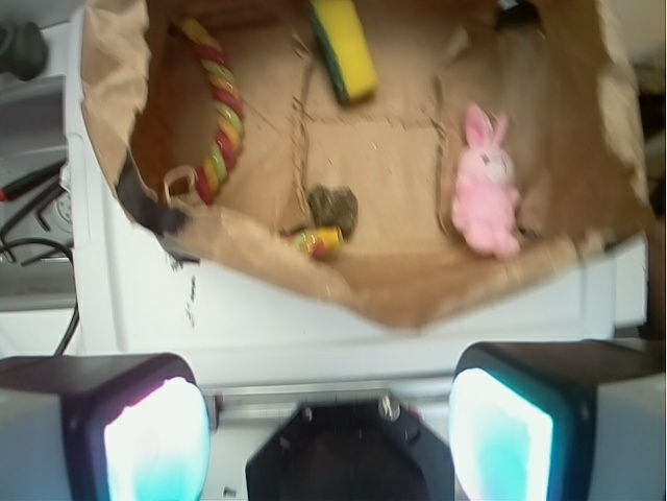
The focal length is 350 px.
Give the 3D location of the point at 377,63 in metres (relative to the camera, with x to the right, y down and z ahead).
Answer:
(0.047, -0.146, 0.258)

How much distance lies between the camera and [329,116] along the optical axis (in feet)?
0.853

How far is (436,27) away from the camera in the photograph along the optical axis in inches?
9.92

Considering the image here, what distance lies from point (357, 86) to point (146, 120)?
14.7cm

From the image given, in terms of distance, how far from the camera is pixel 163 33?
221 mm

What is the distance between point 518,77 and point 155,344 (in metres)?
0.338

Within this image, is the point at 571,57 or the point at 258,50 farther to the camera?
the point at 258,50

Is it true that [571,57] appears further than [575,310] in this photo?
No

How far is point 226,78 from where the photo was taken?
0.784ft

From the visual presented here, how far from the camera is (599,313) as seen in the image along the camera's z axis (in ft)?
0.812

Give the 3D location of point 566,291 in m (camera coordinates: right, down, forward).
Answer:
(0.188, 0.028, 0.249)

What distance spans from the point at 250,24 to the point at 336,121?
0.309 ft

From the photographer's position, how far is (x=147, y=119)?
0.748 feet

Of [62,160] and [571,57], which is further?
[62,160]

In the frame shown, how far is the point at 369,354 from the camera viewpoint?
0.252 meters

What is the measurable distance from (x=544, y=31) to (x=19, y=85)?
0.412 metres

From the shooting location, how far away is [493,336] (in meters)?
0.250

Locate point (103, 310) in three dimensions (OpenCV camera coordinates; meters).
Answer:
(-0.161, 0.042, 0.253)

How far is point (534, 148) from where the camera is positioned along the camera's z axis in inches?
9.59

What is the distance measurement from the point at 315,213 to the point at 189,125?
114mm

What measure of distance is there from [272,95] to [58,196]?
0.625ft
